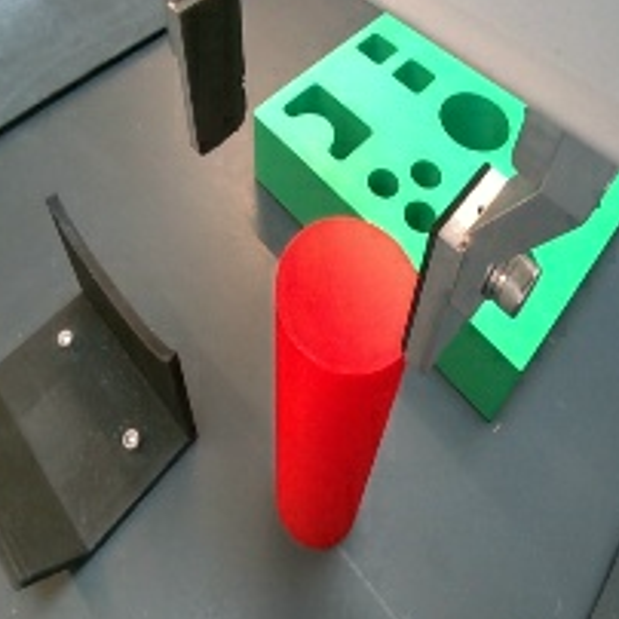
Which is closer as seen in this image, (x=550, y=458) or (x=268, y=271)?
(x=550, y=458)

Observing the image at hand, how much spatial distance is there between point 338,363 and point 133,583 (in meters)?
0.180

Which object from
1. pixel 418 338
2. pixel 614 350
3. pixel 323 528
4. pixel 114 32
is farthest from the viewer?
pixel 114 32

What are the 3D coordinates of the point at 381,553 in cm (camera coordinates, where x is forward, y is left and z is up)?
(27.1, -4.1, -10.4)

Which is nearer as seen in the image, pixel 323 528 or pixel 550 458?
pixel 323 528

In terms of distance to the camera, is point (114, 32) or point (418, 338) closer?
point (418, 338)

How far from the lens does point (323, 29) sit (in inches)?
19.66

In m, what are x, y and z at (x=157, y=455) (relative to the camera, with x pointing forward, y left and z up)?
(0.281, 0.091, -0.065)

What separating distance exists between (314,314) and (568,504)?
0.221 m

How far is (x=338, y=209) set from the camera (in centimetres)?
33.2

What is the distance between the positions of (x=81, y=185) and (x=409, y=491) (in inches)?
12.16

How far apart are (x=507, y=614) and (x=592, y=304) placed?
18.9 cm

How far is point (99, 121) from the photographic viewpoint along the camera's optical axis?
420 millimetres

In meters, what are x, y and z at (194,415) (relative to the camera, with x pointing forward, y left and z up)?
(0.301, 0.073, -0.051)

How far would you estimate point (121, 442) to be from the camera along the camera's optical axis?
283 millimetres

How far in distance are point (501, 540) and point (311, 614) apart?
0.114 meters

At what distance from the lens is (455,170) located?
13.38 inches

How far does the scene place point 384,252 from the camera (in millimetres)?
169

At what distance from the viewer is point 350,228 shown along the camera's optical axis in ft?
0.569

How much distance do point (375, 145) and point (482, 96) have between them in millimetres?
101

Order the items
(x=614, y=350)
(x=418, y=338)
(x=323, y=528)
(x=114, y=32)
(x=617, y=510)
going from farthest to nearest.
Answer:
(x=114, y=32)
(x=614, y=350)
(x=617, y=510)
(x=323, y=528)
(x=418, y=338)

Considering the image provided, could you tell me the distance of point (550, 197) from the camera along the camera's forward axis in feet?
0.310

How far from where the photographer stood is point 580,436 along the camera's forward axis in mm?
310
